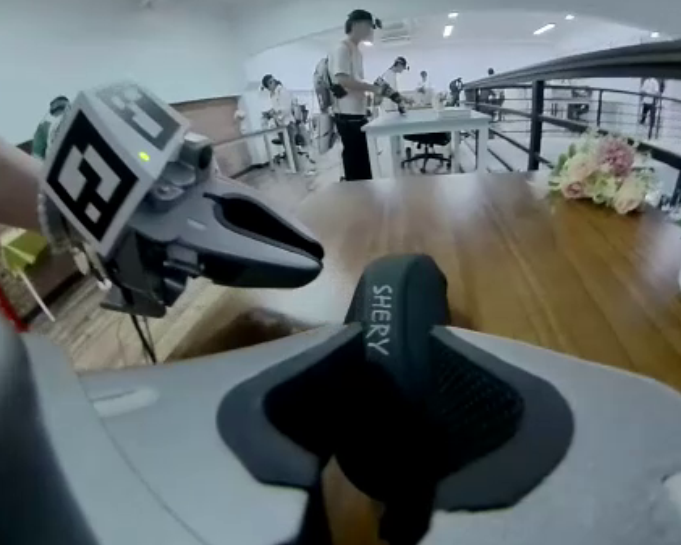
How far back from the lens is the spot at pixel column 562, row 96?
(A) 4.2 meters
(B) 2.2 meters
(B)
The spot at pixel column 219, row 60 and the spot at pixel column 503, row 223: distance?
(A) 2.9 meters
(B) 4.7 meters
(B)
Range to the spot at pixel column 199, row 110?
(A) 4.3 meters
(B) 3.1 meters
(B)
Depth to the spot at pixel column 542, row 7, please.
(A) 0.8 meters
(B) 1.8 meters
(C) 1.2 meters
(C)
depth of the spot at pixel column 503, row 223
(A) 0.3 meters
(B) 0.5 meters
(A)
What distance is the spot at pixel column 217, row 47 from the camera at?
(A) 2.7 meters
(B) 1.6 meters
(A)
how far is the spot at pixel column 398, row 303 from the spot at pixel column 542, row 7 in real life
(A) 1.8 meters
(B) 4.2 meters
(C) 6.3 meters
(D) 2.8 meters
(B)
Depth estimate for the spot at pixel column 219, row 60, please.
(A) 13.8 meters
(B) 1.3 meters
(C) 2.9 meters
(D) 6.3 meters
(C)
